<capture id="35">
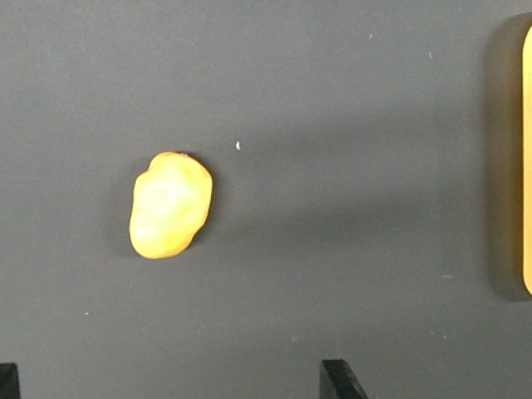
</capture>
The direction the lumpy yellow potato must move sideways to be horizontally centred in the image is right.
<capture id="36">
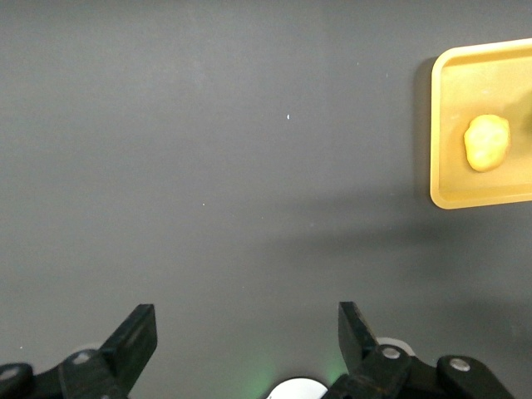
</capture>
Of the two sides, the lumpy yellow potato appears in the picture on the right.
